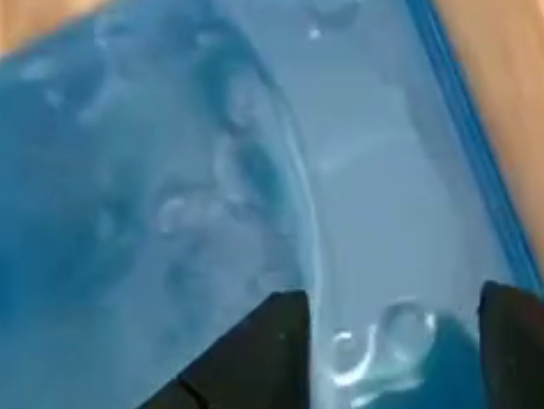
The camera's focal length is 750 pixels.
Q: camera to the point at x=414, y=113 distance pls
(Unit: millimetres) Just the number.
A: 154
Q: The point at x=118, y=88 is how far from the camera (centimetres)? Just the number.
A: 18.5
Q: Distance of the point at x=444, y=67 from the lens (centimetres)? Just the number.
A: 15.3
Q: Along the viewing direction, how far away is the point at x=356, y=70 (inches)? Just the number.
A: 6.3
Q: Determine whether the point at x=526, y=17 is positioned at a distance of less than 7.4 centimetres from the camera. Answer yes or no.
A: no
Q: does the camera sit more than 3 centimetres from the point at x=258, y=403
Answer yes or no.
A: yes
